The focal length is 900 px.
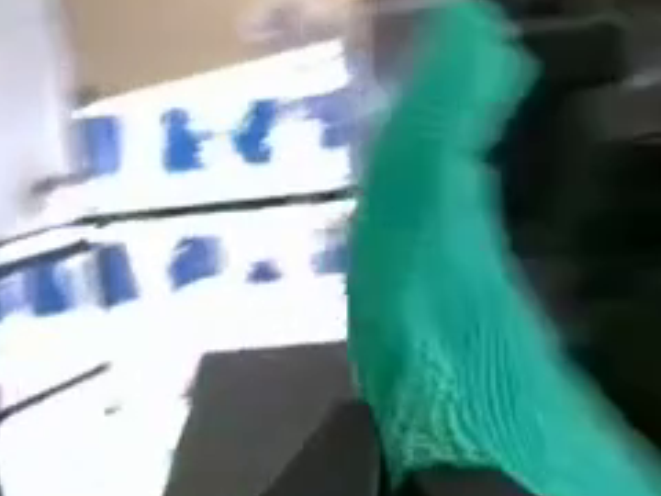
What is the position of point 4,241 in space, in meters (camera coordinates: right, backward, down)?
(-1.158, -3.110, -0.024)

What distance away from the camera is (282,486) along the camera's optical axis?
0.262 feet

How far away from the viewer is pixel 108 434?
3437 mm

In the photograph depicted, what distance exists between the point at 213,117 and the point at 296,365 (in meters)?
2.110

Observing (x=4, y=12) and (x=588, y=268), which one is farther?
(x=4, y=12)

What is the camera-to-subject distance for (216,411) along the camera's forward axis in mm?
1303

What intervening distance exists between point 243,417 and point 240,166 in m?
2.248

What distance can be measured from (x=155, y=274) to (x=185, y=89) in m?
0.740

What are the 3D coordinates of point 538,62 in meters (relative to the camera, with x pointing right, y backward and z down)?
(0.072, -0.313, -0.064)

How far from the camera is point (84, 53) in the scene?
333.4cm

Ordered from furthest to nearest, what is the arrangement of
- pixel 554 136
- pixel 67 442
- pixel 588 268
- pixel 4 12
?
pixel 67 442 > pixel 4 12 > pixel 554 136 > pixel 588 268

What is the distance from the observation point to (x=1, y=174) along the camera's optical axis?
10.107 ft

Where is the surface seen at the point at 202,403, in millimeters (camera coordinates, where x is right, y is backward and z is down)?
(-196, -1344, 238)

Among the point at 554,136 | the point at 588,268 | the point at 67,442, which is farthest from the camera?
the point at 67,442

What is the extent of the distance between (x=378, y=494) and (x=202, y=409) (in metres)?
1.275

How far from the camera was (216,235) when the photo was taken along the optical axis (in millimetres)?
3515

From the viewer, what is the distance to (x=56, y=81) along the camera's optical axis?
3.271m

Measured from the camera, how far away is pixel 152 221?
350.7 cm

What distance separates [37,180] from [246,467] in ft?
7.740

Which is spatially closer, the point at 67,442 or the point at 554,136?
the point at 554,136

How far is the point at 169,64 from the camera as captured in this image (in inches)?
132.22

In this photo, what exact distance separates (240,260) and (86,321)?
0.676 metres
